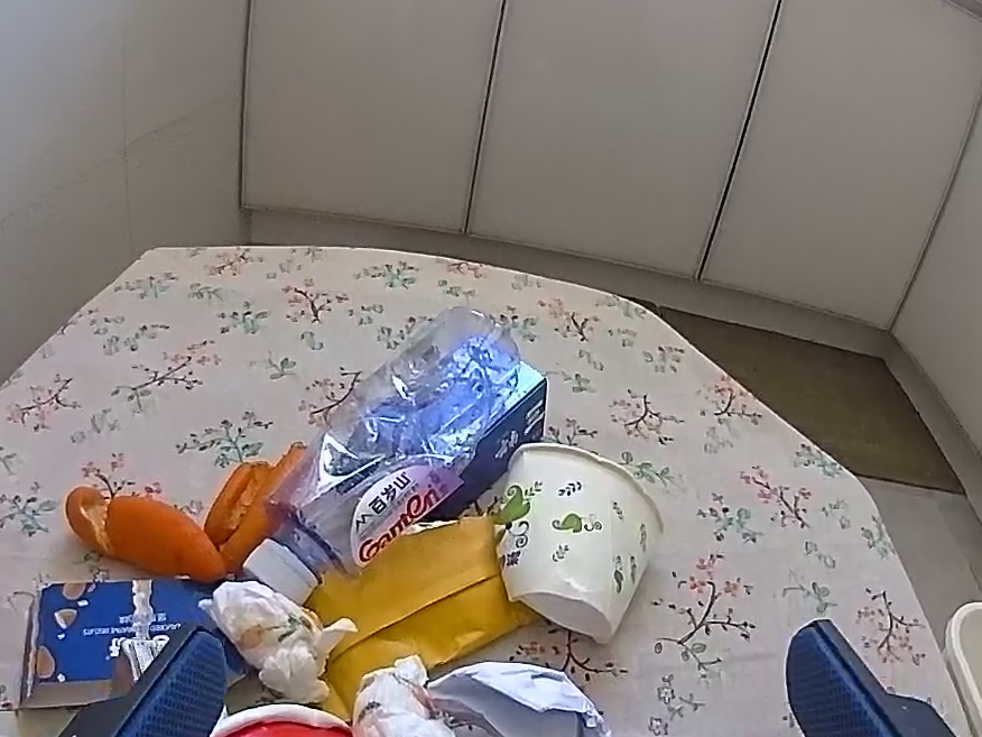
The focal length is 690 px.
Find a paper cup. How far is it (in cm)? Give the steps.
Position in the image: (581, 530)
Edge pixels: (497, 507), (645, 568)
Apparent size = √((645 − 497)² + (568 − 507)²) = 160 px
True size ≈ 7.6 cm
Distance from the camera = focal length × true size ÷ apparent size = 690 × 7.6 ÷ 160 = 32.8 cm
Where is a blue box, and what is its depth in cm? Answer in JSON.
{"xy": [90, 641], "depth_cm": 24.2}
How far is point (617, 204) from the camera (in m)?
1.06
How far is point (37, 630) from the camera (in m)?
0.24
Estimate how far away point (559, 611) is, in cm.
29.8
